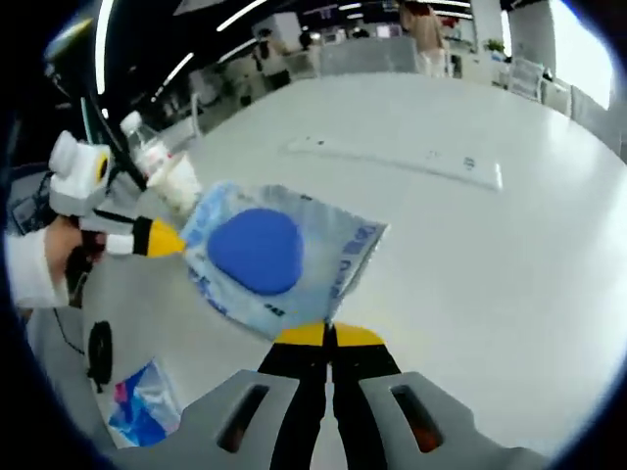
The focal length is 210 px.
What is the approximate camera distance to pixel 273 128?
0.38 meters

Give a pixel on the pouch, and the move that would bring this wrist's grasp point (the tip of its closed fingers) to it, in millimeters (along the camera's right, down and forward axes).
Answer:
(284,259), offset (-43, -31, 32)

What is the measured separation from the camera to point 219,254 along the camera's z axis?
0.587ft

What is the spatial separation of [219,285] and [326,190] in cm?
13.8

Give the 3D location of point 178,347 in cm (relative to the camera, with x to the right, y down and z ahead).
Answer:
(-13.3, 10.8, 13.0)

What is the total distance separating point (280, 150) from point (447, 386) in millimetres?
337

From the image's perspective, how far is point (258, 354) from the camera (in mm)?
120

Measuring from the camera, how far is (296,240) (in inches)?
6.54

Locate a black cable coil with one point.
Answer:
[100,351]

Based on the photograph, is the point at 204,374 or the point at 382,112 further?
the point at 382,112

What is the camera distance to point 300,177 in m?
0.24

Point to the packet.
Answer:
(145,405)

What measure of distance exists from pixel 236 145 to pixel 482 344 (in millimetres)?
475

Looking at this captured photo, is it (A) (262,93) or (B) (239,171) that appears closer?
(B) (239,171)

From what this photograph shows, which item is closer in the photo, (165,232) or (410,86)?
(165,232)

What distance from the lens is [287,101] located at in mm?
522

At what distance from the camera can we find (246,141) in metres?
0.38

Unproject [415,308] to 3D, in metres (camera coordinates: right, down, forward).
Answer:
(0.058, 0.052, 0.118)

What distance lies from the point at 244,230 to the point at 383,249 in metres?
0.13

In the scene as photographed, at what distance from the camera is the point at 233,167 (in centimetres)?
30.9
